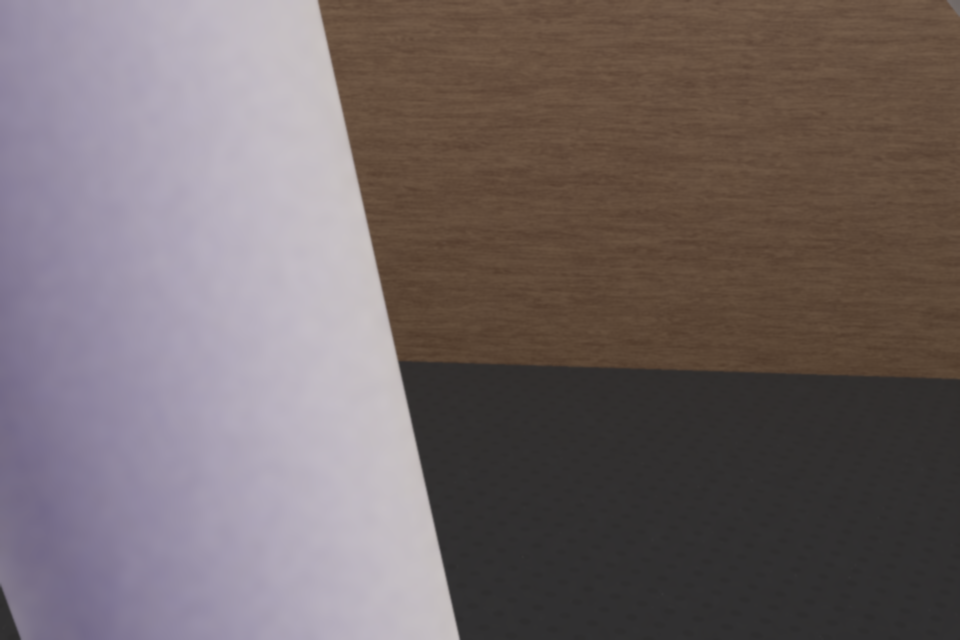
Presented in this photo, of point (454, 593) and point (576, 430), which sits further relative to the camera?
point (576, 430)

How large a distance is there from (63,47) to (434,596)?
120 millimetres

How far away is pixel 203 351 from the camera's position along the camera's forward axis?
0.174 m

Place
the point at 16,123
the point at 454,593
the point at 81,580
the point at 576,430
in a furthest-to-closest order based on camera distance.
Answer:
the point at 576,430 → the point at 454,593 → the point at 81,580 → the point at 16,123

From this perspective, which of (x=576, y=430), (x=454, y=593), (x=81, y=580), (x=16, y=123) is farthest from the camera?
(x=576, y=430)

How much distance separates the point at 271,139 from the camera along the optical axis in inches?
6.96

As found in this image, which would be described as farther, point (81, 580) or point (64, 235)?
point (81, 580)

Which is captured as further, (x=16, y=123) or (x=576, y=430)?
(x=576, y=430)

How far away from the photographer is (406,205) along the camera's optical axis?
3.280 meters

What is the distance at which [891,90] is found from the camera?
3094 millimetres

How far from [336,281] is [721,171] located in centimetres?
310.1

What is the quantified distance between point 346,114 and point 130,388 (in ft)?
10.226

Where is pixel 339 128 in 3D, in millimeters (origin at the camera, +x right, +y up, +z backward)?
(-24, 33, -199)

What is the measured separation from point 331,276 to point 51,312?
0.044 m

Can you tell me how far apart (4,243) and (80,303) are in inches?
0.52

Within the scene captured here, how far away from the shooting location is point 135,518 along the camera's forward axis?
17.9 centimetres

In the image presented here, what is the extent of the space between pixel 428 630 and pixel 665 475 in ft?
8.177

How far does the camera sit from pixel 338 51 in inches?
124.85

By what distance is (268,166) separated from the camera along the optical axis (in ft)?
0.578

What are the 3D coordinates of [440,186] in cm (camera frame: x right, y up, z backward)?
(-11.1, 37.5, -325.7)

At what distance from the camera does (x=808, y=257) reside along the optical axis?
3.239 m

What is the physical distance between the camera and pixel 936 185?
10.356ft

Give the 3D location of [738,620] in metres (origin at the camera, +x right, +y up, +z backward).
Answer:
(0.459, -0.533, -2.061)
